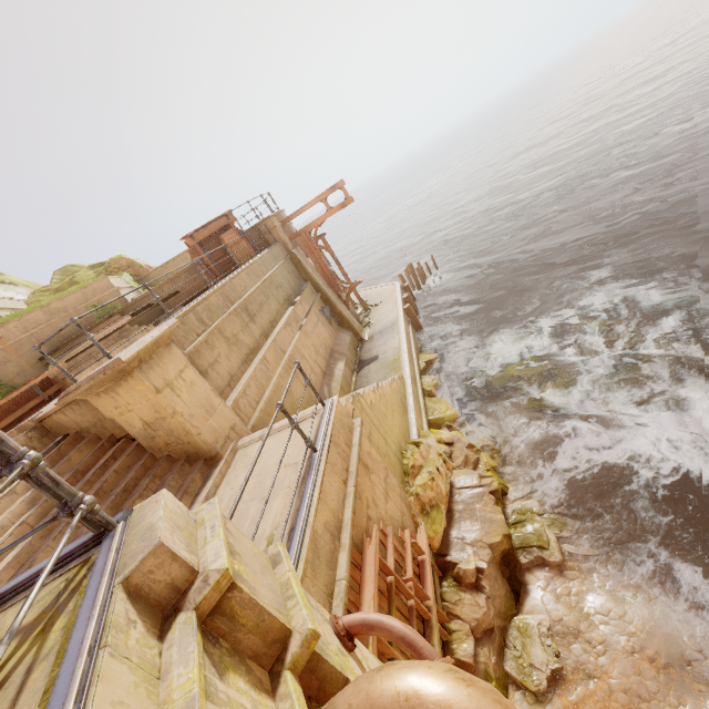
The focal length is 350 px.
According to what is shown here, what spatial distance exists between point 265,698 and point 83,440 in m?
7.00

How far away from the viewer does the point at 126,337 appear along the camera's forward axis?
37.2 ft

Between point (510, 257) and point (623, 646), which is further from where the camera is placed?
point (510, 257)

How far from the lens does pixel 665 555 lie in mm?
6375

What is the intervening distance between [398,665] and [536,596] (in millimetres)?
6045

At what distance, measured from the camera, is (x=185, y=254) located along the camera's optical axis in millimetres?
19359

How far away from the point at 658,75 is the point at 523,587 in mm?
62423

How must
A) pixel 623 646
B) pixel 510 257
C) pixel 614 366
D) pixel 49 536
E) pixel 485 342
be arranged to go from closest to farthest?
pixel 49 536 → pixel 623 646 → pixel 614 366 → pixel 485 342 → pixel 510 257

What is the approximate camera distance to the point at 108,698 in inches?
47.2

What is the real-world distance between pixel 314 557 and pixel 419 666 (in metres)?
2.25

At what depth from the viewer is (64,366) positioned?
33.3 ft

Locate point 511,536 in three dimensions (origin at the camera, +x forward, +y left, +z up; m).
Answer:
(7.05, -3.12, -3.62)

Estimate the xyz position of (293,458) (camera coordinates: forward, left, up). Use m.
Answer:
(5.46, 0.95, -1.60)

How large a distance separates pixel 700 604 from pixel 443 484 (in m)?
4.31

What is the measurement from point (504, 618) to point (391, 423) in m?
4.24

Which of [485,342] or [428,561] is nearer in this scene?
[428,561]

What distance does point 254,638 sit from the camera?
192 cm

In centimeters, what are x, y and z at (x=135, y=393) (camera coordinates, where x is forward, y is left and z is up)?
(580, 358, -64)

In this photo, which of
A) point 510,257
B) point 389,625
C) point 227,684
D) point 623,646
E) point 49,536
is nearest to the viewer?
point 227,684

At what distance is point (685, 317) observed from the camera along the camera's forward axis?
35.5ft

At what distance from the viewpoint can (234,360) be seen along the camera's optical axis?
9062 millimetres

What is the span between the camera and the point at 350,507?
16.0ft

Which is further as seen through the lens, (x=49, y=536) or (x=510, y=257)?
(x=510, y=257)
